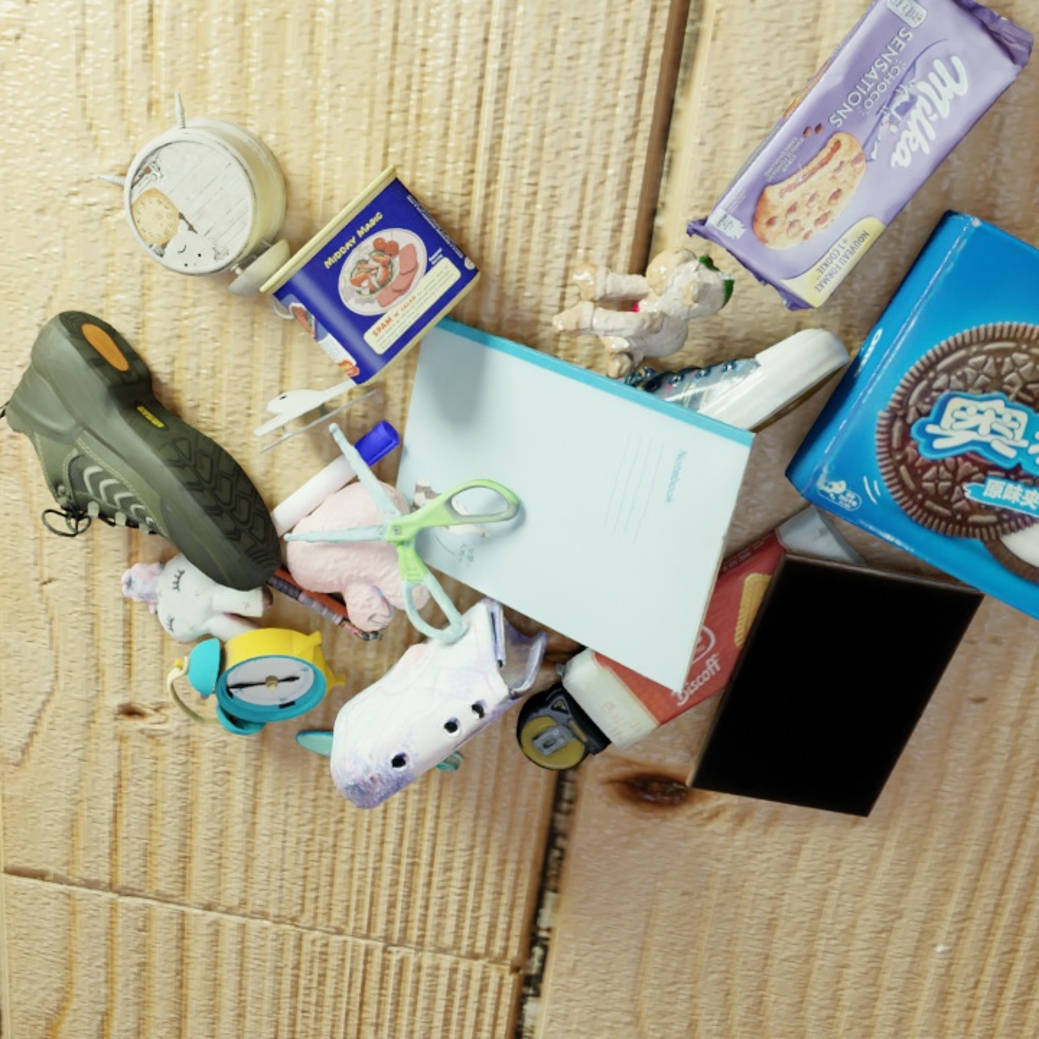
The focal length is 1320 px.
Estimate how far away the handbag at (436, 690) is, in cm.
95.6
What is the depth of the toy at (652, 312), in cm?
83.8
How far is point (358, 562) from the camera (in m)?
0.93
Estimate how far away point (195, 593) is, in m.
0.99
